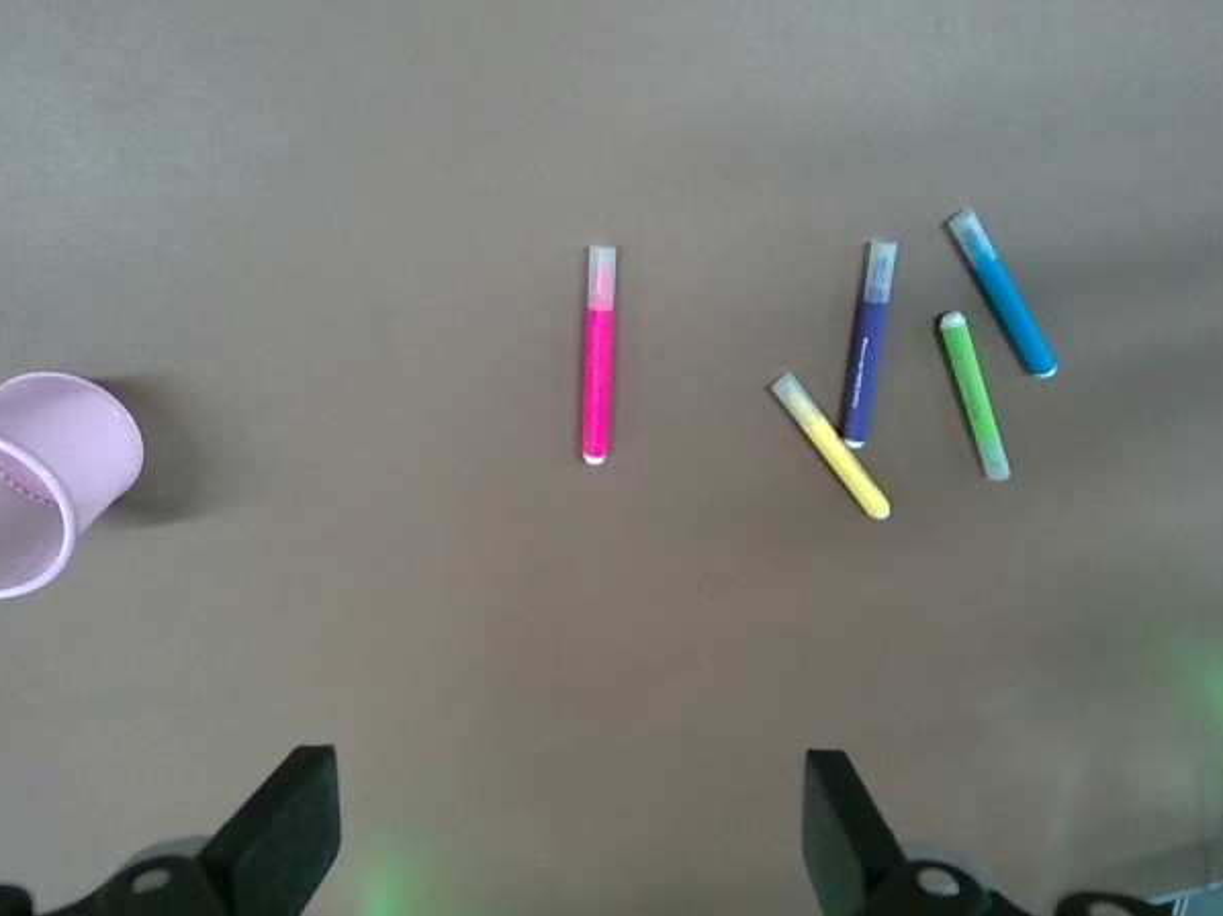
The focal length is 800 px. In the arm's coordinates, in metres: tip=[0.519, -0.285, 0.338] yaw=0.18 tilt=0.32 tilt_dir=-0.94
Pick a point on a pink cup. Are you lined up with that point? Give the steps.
Pink cup: pixel (50, 444)
Going straight down, the gripper lands at: (520, 395)
Error right in the image ≈ -0.230 m
Error up in the image ≈ 0.008 m, after correcting for the viewing angle (in raw pixels, the point is below the landing spot)
Image right, in the arm's axes = (cos(yaw), sin(yaw)) = (cos(0.18), sin(0.18)) = (0.984, 0.179)
Image up, in the arm's axes = (-sin(yaw), cos(yaw)) = (-0.179, 0.984)
Move = error right · image right + error up · image up = -0.230 · (0.984, 0.179) + 0.008 · (-0.179, 0.984) = (-0.228, -0.033) m
Goal = tip + move = (0.519, -0.285) + (-0.228, -0.033) = (0.291, -0.318) m
Distance to move = √((-0.228)² + (-0.033)²) = 0.230 m
Lined up (within 0.02 m)? 0.230 ≥ 0.02, so no
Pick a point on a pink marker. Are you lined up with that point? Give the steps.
Pink marker: pixel (600, 346)
Going straight down, the gripper lands at: (520, 395)
Error right in the image ≈ 0.048 m
Error up in the image ≈ 0.030 m
Image right, in the arm's axes = (cos(yaw), sin(yaw)) = (cos(0.18), sin(0.18)) = (0.984, 0.179)
Image up, in the arm's axes = (-sin(yaw), cos(yaw)) = (-0.179, 0.984)
Move = error right · image right + error up · image up = 0.048 · (0.984, 0.179) + 0.030 · (-0.179, 0.984) = (0.042, 0.038) m
Goal = tip + move = (0.519, -0.285) + (0.042, 0.038) = (0.561, -0.247) m
Distance to move = √(0.042² + 0.038²) = 0.057 m
Lined up (within 0.02 m)? 0.057 ≥ 0.02, so no
